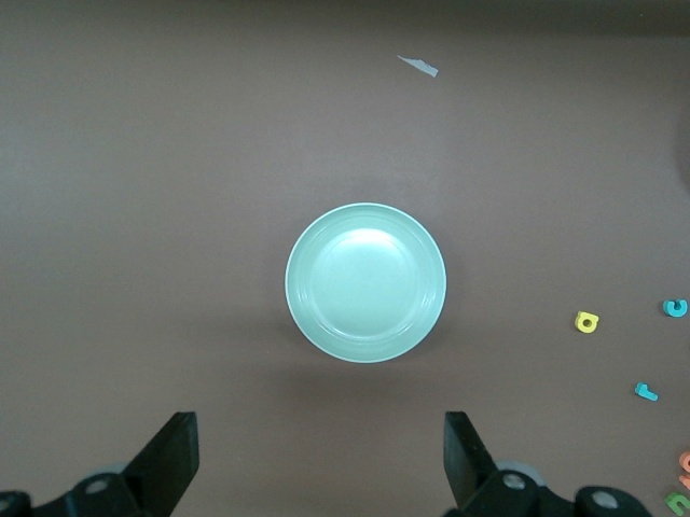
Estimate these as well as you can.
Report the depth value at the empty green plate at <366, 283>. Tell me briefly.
It's roughly 53.4 centimetres from the lens.

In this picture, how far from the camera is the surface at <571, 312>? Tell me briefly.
53.3 centimetres.

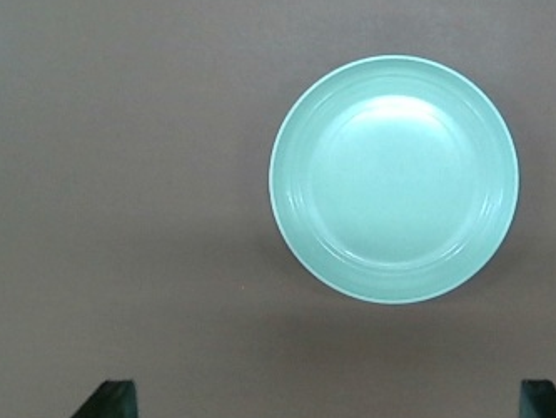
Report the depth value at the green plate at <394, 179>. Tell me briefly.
It's roughly 52.5 centimetres from the lens.

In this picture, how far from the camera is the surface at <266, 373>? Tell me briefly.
57.4 centimetres.

